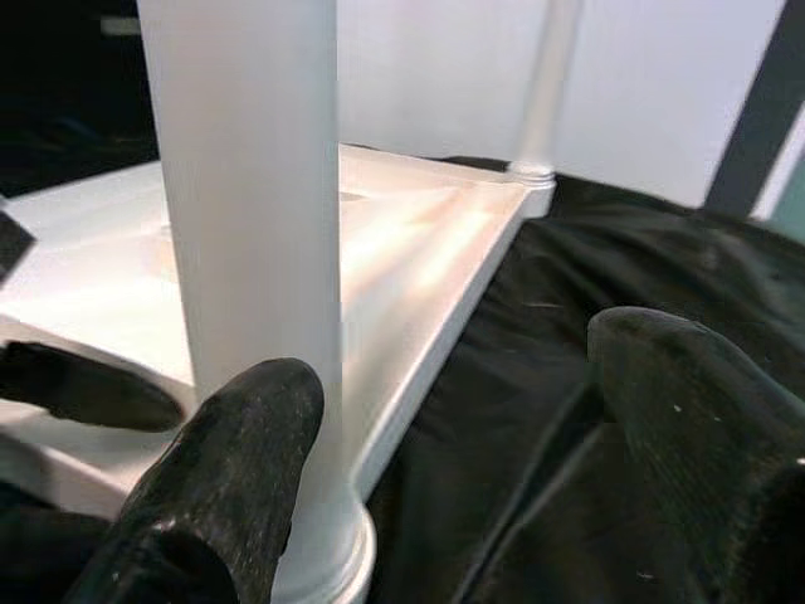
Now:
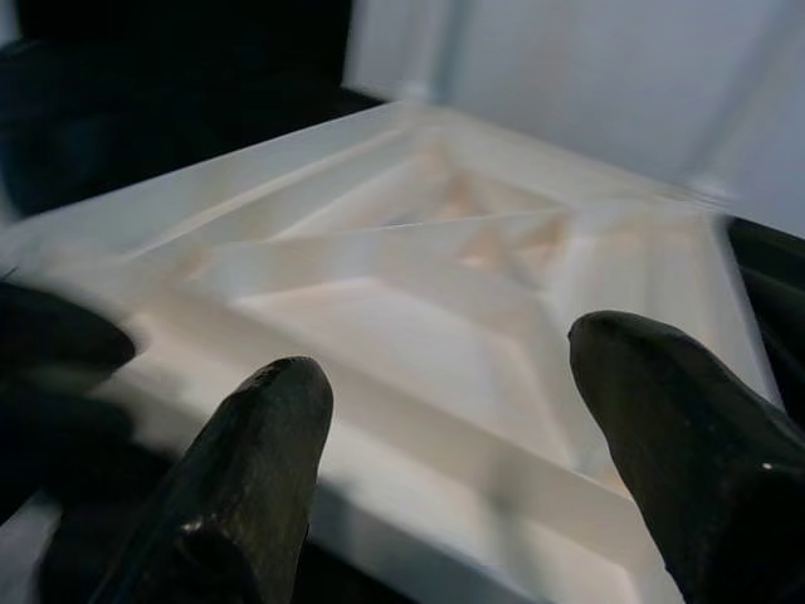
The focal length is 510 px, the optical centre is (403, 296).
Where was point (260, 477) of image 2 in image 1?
on the gripper
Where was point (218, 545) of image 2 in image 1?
on the gripper
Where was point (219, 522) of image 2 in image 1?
on the gripper
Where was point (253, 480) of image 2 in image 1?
on the gripper
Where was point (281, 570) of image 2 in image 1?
on the gripper
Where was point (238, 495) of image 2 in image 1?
on the gripper
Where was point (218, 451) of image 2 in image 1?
on the gripper
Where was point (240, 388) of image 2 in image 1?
on the gripper
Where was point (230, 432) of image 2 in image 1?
on the gripper
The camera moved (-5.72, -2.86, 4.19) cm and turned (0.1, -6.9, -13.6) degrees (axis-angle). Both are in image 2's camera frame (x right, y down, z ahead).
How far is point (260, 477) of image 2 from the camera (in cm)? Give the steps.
Same point in image 1: it moves with the camera, so can't triangulate
Estimated depth ≈ 6.7 cm
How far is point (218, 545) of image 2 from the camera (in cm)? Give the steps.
Same point in image 1: it moves with the camera, so can't triangulate
Estimated depth ≈ 5.8 cm
